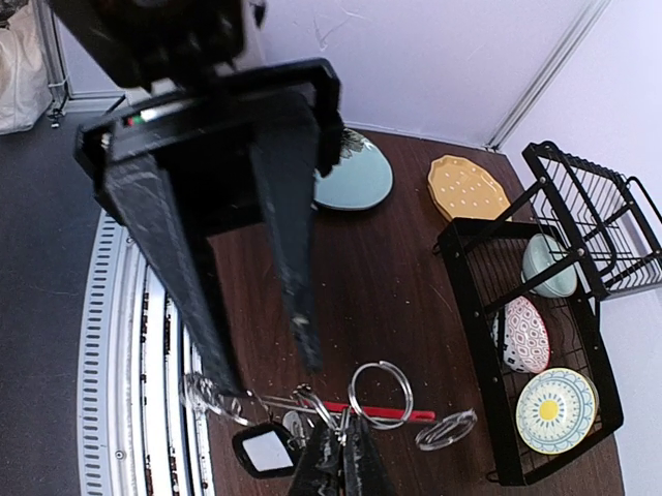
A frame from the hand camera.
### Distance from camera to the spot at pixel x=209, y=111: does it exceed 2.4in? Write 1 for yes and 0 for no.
1

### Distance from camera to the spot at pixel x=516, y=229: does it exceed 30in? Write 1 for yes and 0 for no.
0

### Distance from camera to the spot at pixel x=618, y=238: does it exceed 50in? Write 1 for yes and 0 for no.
0

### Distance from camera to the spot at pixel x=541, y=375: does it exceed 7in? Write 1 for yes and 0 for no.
1

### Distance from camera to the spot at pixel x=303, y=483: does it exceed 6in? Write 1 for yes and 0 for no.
0

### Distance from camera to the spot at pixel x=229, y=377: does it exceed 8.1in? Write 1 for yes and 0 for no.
0

